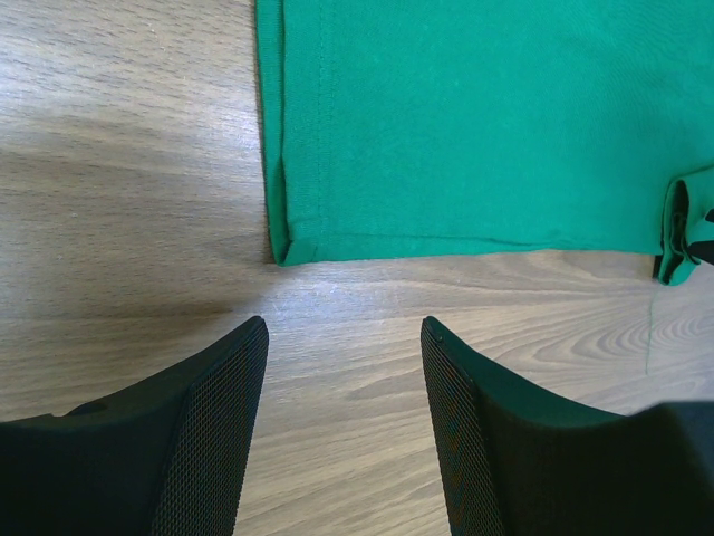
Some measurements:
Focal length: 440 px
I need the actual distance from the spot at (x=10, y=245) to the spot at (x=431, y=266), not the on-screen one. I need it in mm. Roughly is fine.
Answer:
164 mm.
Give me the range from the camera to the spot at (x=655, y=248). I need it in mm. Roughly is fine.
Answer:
345 mm.
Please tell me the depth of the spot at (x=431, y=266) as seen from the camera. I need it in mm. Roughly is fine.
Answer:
217 mm.
